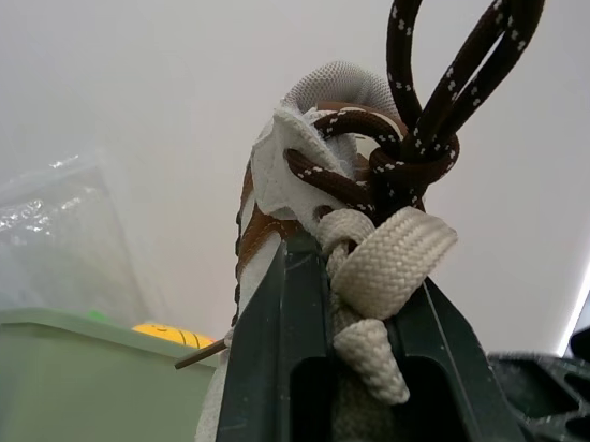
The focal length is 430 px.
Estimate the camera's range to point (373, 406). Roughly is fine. ~0.06 metres
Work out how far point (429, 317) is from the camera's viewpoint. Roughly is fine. ~0.07 metres
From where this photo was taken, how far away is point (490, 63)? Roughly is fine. ~0.07 metres
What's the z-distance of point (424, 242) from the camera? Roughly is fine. ~0.07 metres
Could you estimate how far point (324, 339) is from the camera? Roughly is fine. ~0.06 metres
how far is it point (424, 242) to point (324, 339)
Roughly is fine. ~0.02 metres
